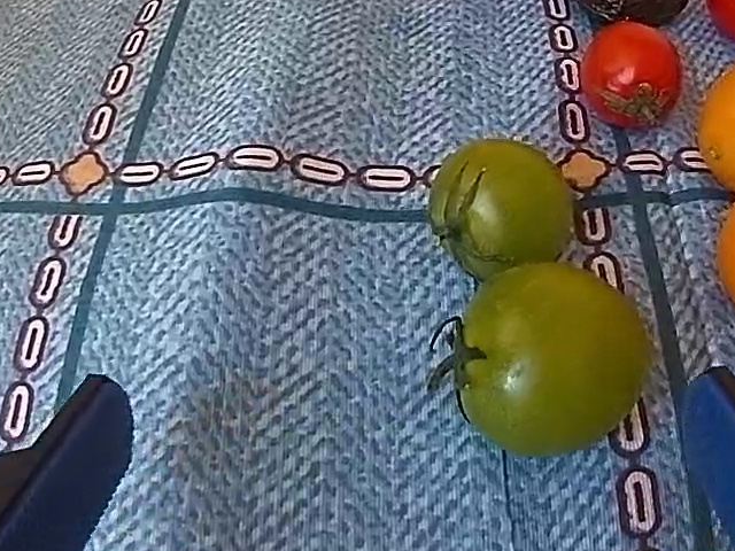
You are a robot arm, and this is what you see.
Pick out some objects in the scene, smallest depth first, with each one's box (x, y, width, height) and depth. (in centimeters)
- green tomato: [434, 262, 218, 195]; 11.0 cm
- green tomato: [427, 139, 146, 142]; 13.5 cm
- red tomato: [580, 21, 102, 108]; 16.4 cm

